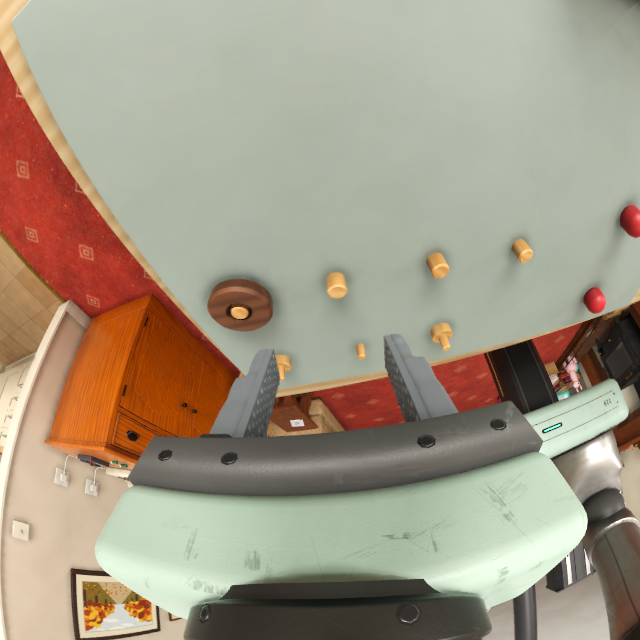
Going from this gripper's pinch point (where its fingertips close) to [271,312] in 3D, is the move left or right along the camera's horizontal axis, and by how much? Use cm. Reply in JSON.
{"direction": "left", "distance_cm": 3.8}

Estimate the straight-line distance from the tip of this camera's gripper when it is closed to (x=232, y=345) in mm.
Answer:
104

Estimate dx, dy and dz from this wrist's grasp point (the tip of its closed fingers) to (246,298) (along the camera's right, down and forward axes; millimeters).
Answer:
(-51, -34, 13)

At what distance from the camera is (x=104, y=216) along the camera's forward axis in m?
0.14

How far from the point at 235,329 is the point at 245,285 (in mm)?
41

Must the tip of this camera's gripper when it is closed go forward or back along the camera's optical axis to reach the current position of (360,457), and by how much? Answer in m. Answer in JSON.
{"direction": "back", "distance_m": 0.099}

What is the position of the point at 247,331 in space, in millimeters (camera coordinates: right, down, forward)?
(-56, 9, 218)

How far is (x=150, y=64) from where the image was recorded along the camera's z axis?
74mm

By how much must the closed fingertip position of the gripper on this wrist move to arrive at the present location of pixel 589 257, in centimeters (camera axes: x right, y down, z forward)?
(22.5, -7.5, 0.7)

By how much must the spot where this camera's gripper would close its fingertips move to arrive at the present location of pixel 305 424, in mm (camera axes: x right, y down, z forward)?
(-106, 702, 1761)

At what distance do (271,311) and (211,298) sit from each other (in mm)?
40

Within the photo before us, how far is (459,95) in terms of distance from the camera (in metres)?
0.09

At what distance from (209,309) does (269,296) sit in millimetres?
41

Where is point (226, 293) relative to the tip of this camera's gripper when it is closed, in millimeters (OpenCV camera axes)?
(-63, -37, 8)

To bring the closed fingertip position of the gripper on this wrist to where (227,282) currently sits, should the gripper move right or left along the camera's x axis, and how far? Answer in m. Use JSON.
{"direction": "left", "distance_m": 0.063}

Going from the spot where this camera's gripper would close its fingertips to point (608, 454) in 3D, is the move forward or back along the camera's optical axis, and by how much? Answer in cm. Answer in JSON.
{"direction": "forward", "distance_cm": 13.0}

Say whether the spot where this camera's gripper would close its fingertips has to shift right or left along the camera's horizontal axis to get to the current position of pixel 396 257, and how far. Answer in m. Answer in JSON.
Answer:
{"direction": "right", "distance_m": 0.041}

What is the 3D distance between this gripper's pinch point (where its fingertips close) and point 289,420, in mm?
1813

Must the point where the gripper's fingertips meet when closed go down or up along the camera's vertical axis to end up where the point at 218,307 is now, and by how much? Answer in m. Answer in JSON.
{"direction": "up", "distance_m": 0.029}

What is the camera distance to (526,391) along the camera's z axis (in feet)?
1.93
